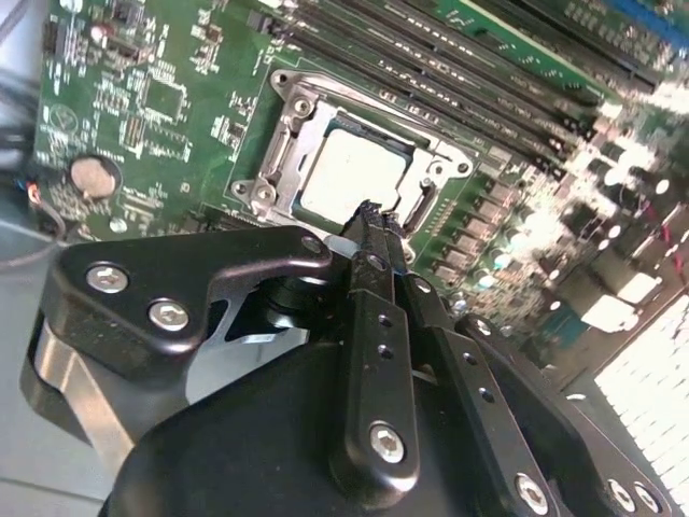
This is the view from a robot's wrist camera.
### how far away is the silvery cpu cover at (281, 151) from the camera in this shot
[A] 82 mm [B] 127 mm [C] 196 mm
[C]

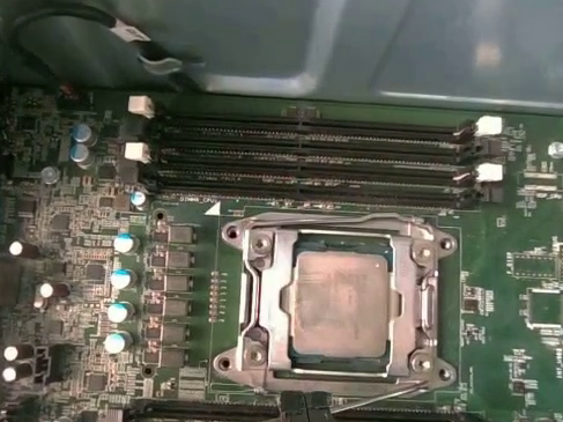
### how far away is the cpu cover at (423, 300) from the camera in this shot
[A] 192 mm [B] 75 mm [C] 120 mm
[A]

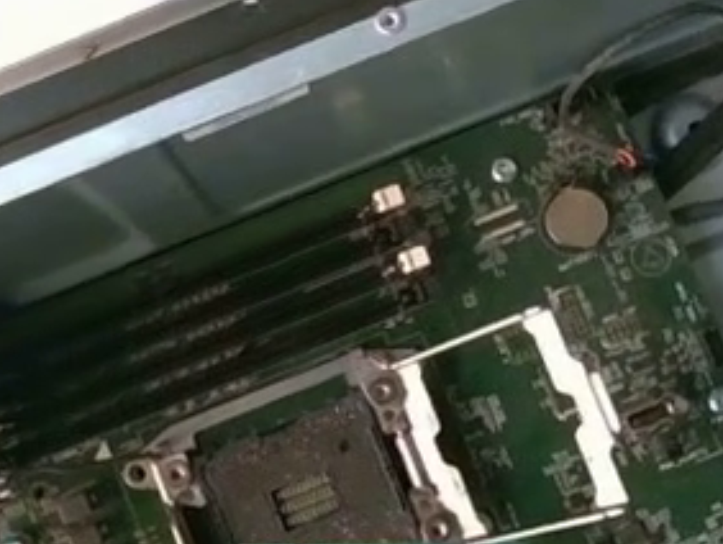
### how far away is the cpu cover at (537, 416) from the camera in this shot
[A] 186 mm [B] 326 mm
[B]

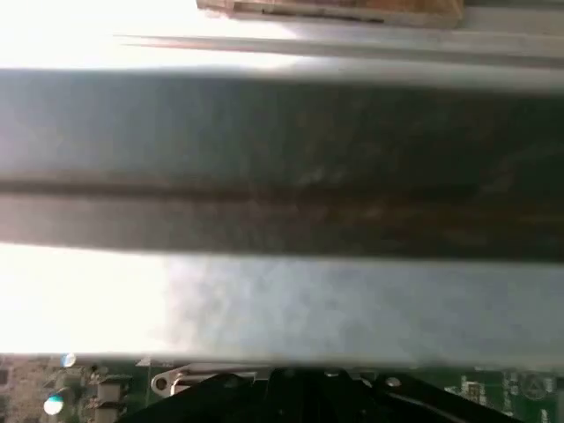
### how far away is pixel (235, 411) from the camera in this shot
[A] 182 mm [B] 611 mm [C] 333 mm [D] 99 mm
[D]

